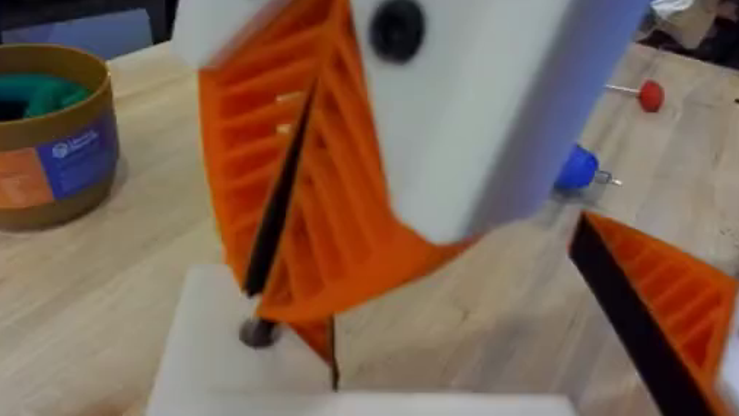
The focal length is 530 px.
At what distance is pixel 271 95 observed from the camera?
0.371ft

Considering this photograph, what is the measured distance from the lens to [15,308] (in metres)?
0.334

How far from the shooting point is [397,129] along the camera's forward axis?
99mm

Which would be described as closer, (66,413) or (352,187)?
(352,187)

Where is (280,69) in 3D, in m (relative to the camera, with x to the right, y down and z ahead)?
(-0.019, -0.029, 0.111)

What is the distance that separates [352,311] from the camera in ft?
1.216

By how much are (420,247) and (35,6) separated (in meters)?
1.601

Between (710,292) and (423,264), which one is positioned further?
(710,292)

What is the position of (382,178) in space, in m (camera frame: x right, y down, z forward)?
(0.003, -0.006, 0.109)

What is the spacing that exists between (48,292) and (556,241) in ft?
1.289

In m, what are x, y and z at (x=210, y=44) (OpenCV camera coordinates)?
(-0.034, -0.035, 0.111)

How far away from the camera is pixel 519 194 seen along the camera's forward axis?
0.296 feet

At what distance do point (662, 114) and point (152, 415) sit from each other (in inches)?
28.47

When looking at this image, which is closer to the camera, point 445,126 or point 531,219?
point 445,126

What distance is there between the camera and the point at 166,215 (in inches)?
16.69

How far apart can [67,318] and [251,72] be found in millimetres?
299

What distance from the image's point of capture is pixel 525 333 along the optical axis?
376 millimetres

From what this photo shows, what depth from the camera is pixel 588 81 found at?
97 mm

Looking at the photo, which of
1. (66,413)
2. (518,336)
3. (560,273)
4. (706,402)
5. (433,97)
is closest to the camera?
(433,97)

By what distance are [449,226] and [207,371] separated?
0.052m

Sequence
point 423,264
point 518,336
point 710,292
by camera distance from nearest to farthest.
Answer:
point 423,264
point 710,292
point 518,336

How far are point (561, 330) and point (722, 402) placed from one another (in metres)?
0.217

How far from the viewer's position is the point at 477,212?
98 mm
